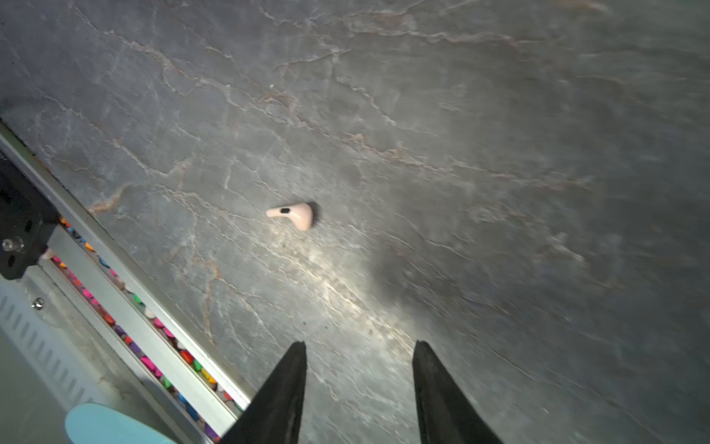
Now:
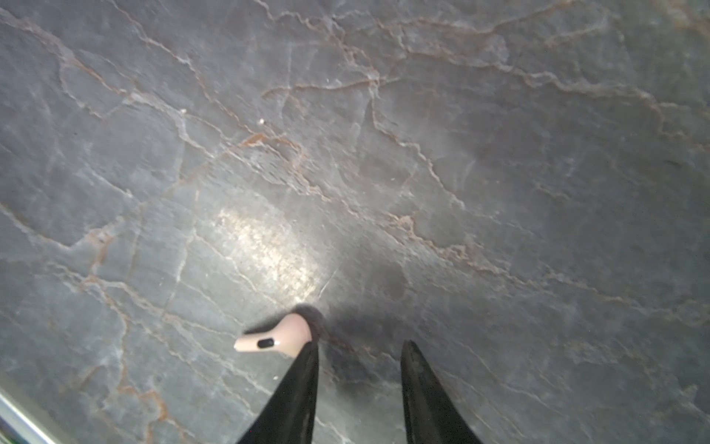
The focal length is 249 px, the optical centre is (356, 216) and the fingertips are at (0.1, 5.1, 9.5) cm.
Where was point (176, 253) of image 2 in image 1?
[224, 171]
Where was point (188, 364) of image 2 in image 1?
[231, 241]
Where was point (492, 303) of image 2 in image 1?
[416, 185]
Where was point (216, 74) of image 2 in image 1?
[245, 62]
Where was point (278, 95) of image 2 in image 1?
[281, 69]
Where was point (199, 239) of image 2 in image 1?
[237, 161]
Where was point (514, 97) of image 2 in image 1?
[422, 51]
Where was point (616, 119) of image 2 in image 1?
[489, 55]
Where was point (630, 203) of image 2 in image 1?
[504, 109]
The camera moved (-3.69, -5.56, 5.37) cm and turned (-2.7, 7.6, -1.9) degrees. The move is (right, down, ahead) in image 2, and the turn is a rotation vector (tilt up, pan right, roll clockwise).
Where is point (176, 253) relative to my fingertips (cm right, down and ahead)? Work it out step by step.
In image 1: (224, 171)
Lens distortion: small, but non-square pixels can throw off triangulation
Depth by eye ≈ 10.7 cm
Right of the camera = (x - centre x) * depth / focal length = (176 - 356) * 10.7 / 249 = -7.7 cm
Down from the camera = (y - centre y) * depth / focal length = (253 - 216) * 10.7 / 249 = 1.6 cm
Offset = (right, down, depth) - fingertips = (-7.7, 1.6, 10.7) - (0.1, 5.1, 9.5) = (-7.8, -3.5, 1.2) cm
Would closing now pinch that exact spot? no
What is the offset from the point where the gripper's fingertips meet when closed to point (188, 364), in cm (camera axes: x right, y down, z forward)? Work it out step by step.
In image 1: (231, 241)
Lens distortion: small
With the camera's turn undone = (231, 241) rotated by (2.7, -7.6, 1.9) degrees = (186, 226)
Disparity in y = 226 - 364 = -138 px
Pixels from centre = 226 - 216 = 10 px
Depth = (focal length * move down - pixels from centre * move ahead) / disparity = (249 * (-5.56) - 10 * 5.37) / (-138) = (-1384.44 - 53.7) / (-138) = -1438.14 / (-138) = 10.4 cm
Right of the camera ≈ -7.1 cm
Down from the camera ≈ 5.8 cm
Offset = (right, down, depth) - fingertips = (-7.1, 5.8, 10.4) - (0.1, 5.1, 9.5) = (-7.2, 0.7, 0.9) cm
Would closing now pinch that exact spot? no
